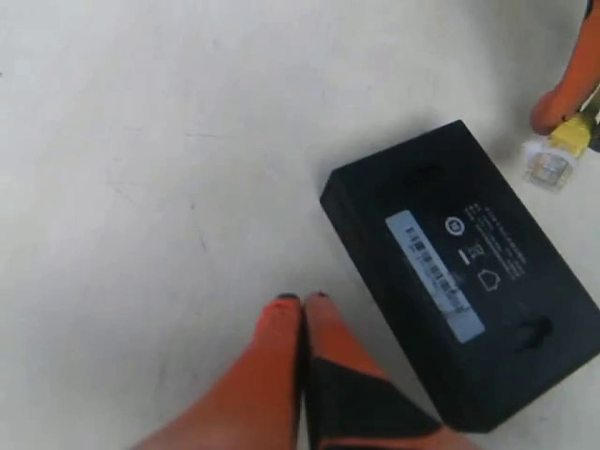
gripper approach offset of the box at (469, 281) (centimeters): 1.6
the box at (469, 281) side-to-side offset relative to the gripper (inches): 1.9 to the right
